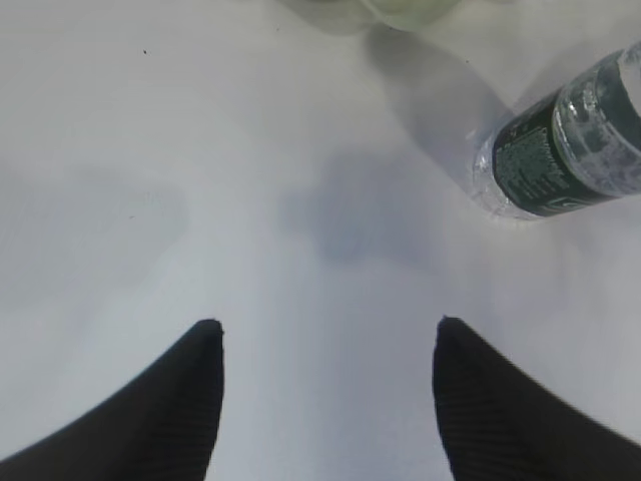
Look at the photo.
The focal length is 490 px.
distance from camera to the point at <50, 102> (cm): 26.5
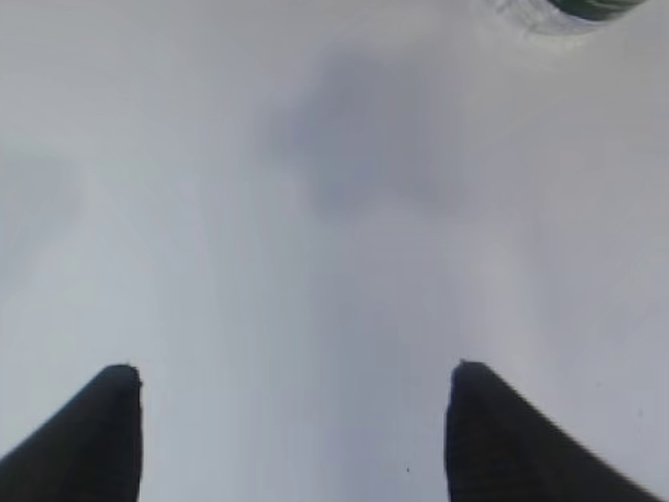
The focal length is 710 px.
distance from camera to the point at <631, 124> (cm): 32.1
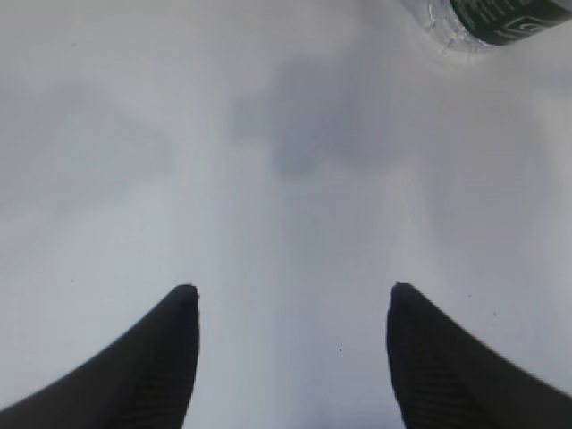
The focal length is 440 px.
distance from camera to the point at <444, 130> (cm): 26.6
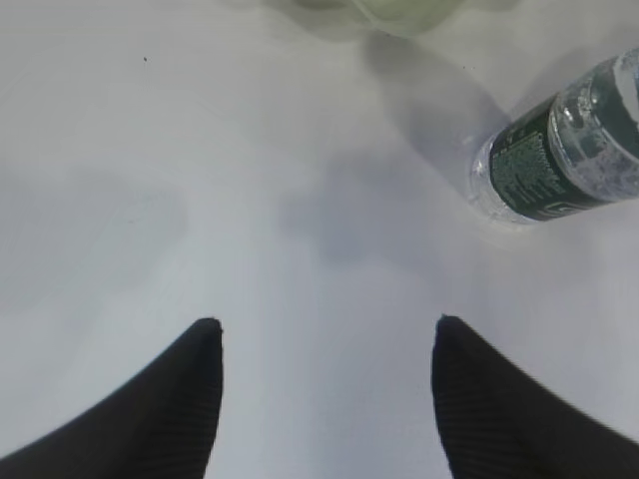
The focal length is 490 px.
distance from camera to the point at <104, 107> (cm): 27.1
